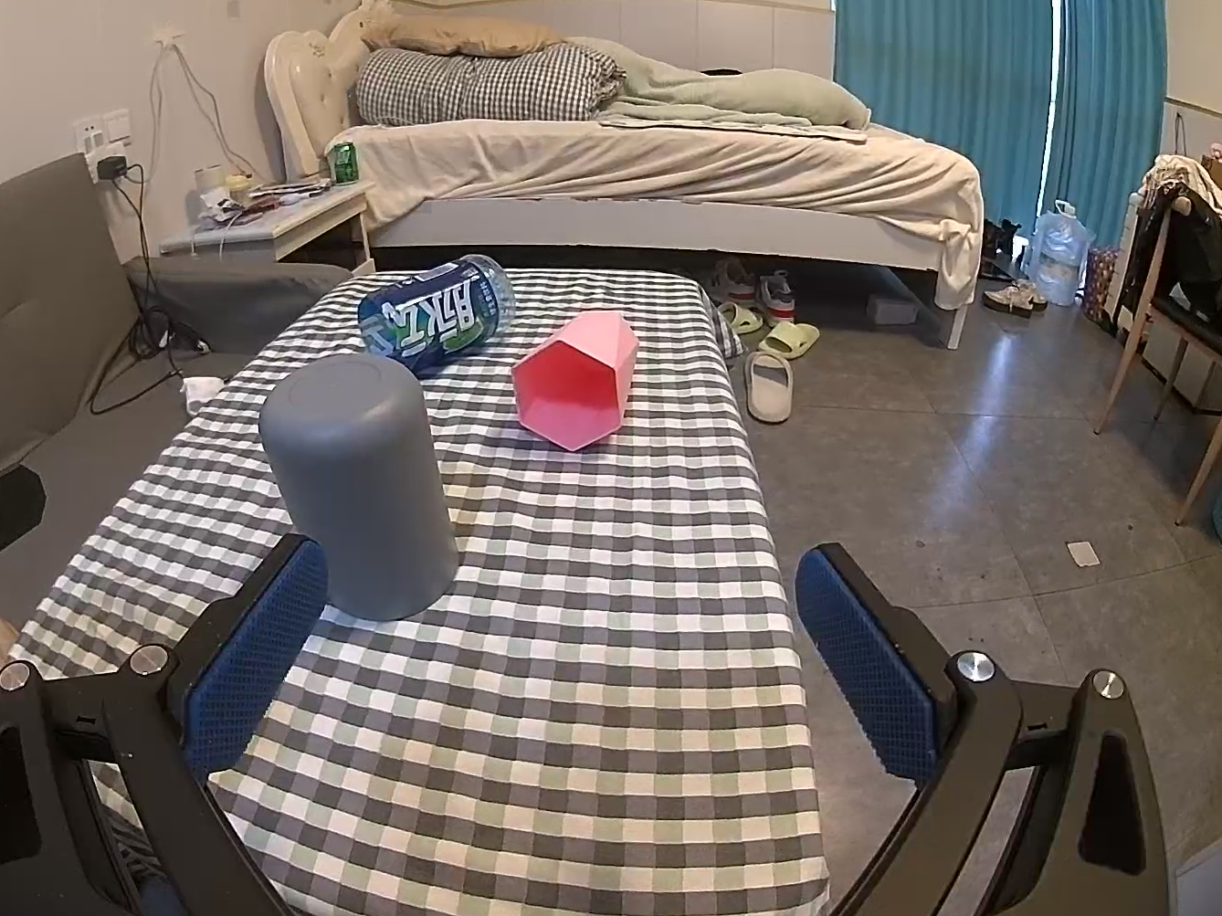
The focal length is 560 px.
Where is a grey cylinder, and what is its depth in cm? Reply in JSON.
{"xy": [344, 426], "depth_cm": 18.7}
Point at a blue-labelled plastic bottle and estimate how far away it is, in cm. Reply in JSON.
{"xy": [440, 315], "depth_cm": 39.8}
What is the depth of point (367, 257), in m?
1.531
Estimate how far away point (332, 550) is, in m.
0.206
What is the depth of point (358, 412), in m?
0.192
